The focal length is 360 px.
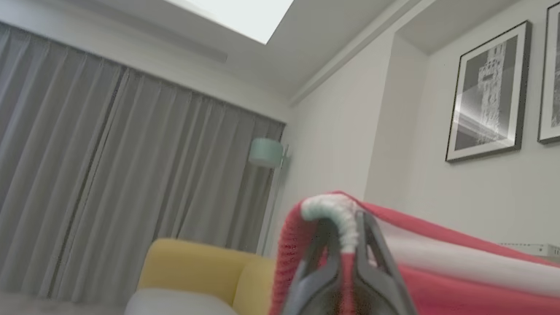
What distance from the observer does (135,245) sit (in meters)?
3.315

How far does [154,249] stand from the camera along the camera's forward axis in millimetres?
2577

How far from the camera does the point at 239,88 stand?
384.0cm

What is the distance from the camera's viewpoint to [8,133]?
317.6cm

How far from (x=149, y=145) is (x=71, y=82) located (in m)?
0.793

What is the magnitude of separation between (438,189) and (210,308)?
137.1 centimetres

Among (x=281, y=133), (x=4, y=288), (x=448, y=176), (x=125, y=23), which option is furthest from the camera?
(x=281, y=133)

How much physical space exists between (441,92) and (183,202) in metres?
2.507

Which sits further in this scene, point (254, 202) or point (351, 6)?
point (254, 202)

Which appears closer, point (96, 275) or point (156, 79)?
point (96, 275)

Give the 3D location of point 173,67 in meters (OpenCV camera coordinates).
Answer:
(-0.968, -0.831, 3.659)

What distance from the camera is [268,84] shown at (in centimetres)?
384.9

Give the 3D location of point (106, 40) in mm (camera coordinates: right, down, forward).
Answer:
(-1491, -1009, 3505)

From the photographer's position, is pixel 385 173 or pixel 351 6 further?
pixel 351 6

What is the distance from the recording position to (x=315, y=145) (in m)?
2.920

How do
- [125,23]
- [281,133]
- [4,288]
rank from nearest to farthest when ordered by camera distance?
1. [4,288]
2. [125,23]
3. [281,133]

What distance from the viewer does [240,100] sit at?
3.825 m

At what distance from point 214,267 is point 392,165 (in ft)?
4.824

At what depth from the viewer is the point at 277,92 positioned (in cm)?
395.3

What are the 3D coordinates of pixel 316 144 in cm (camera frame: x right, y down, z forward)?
(29.5, -10.6, 289.8)

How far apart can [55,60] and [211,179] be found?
160.9cm

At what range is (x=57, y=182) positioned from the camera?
3.228 meters

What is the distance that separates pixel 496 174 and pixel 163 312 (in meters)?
1.640
